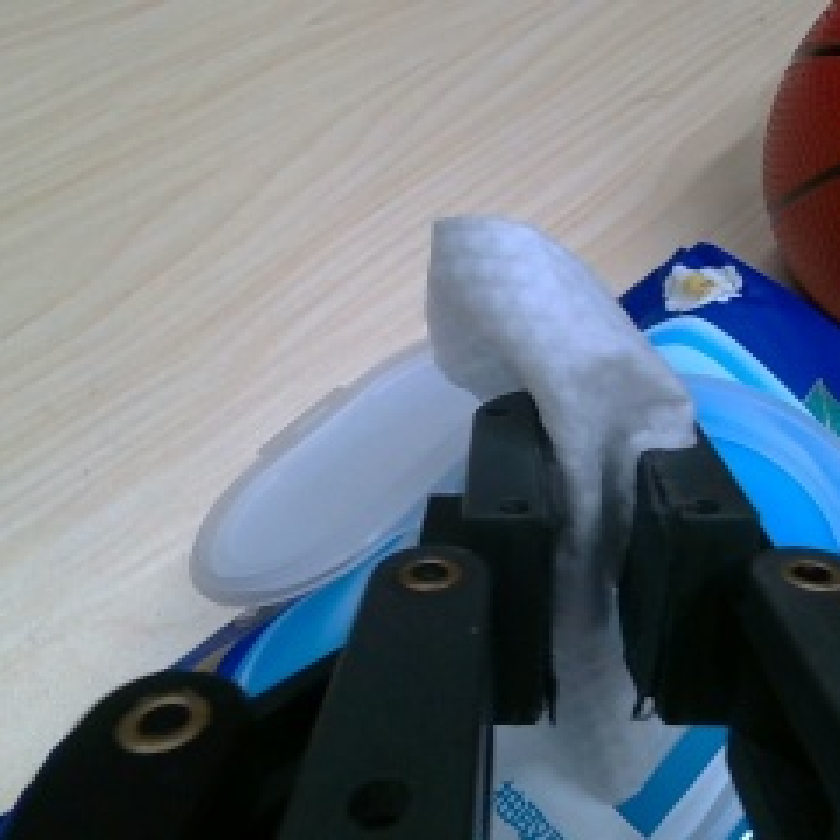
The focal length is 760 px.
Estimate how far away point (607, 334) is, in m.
0.097
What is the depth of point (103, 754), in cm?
5.5
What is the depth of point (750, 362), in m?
0.153
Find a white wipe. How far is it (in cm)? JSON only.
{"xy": [533, 330], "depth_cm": 9.6}
